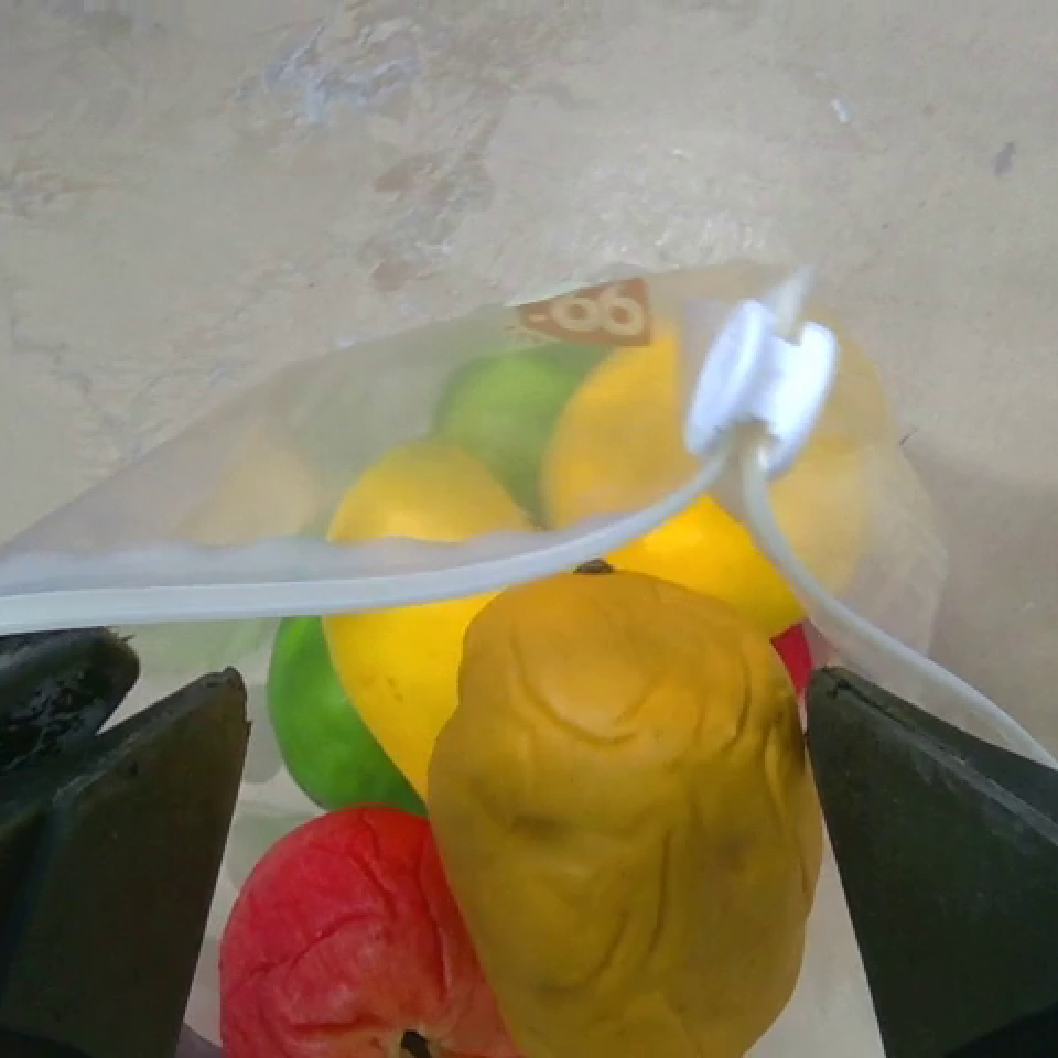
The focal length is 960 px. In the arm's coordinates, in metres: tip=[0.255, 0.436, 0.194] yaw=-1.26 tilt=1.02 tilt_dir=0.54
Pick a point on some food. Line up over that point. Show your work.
Food: at (620, 783)
Going straight down, the gripper lands at: (525, 711)
Error right in the image ≈ 0.022 m
Error up in the image ≈ -0.008 m
Image right, in the arm's axes = (cos(yaw), sin(yaw)) = (cos(-1.26), sin(-1.26)) = (0.306, -0.952)
Image up, in the arm's axes = (-sin(yaw), cos(yaw)) = (0.952, 0.306)
Move = error right · image right + error up · image up = 0.022 · (0.306, -0.952) + (-0.008) · (0.952, 0.306) = (-0.001, -0.023) m
New position = tip + move = (0.255, 0.436) + (-0.001, -0.023) = (0.254, 0.413) m
Distance to move = √((-0.001)² + (-0.023)²) = 0.023 m
Lined up already (within 0.02 m)? 0.023 ≥ 0.02, so no
